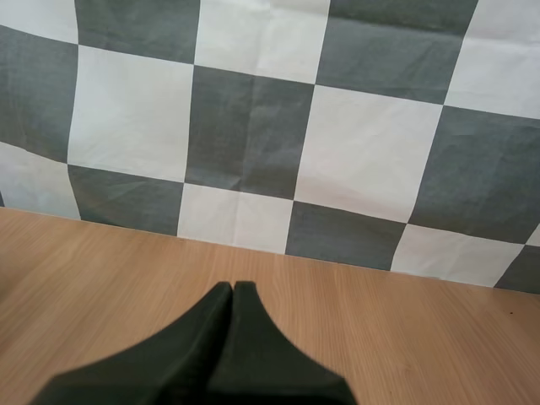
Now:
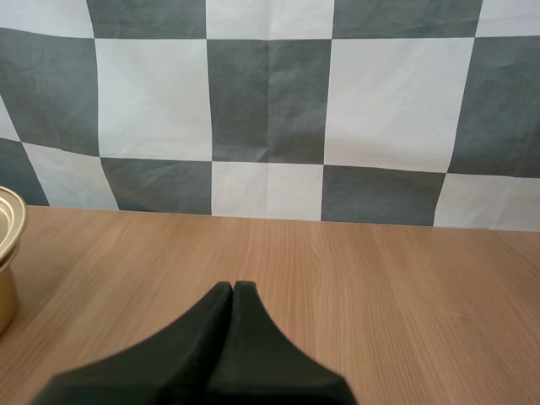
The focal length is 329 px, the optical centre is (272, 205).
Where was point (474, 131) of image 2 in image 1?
[435, 188]
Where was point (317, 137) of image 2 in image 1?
[290, 174]
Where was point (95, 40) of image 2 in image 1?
[79, 46]
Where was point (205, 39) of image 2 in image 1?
[192, 64]
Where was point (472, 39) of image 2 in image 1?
[441, 106]
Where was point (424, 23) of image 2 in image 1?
[401, 84]
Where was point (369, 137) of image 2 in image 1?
[339, 180]
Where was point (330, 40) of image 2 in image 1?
[313, 86]
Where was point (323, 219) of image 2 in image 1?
[287, 253]
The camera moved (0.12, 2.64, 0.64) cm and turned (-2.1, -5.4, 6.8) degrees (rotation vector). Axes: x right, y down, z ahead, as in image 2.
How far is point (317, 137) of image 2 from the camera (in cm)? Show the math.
In image 1: (290, 174)
Lens distortion: small
Without the rotation = (290, 174) rotated by (2.1, 5.4, -6.8) degrees = (317, 158)
Disparity in y = 158 − 137 = 21 px
Pixels from centre = 158 − 205 = -47 px
Depth = (focal length × move down − pixels from centre × move ahead) ÷ disparity = (329 × 2.64 − (-47) × 0.64) ÷ 21 = (868.56 − (-30.08)) ÷ 21 = 898.64 ÷ 21 = 42.8 cm
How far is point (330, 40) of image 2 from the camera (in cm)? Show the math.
In image 1: (313, 86)
Lens distortion: small
Without the rotation = (313, 86) rotated by (2.1, 5.4, -6.8) degrees = (330, 64)
Disparity in y = 64 − 40 = 24 px
Pixels from centre = 64 − 205 = -141 px
Depth = (focal length × move down − pixels from centre × move ahead) ÷ disparity = (329 × 2.64 − (-141) × 0.64) ÷ 24 = (868.56 − (-90.24)) ÷ 24 = 958.8 ÷ 24 = 39.9 cm
